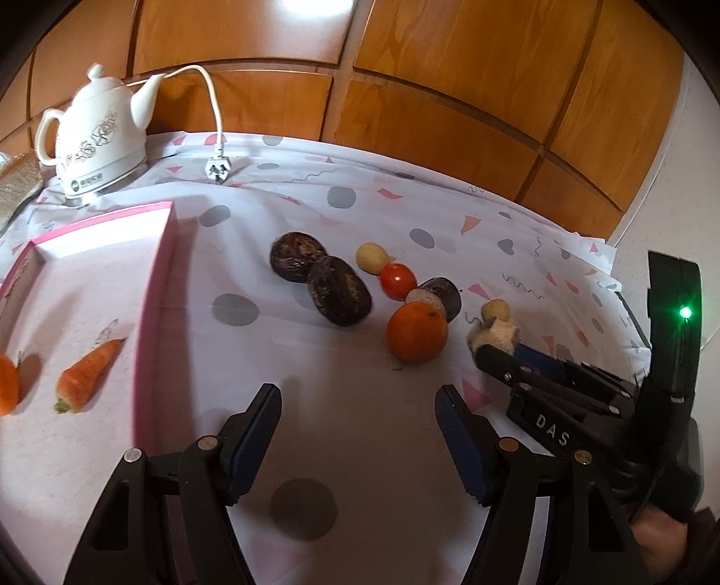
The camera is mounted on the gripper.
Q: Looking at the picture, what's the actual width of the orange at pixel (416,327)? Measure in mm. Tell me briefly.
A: Just about 37 millimetres.
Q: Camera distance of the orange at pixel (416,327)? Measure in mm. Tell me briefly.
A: Maybe 160 millimetres.
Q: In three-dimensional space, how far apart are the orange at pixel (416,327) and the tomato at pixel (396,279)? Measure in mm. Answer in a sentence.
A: That's roughly 57 millimetres.
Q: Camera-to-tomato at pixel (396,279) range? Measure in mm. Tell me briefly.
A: About 204 millimetres from the camera.
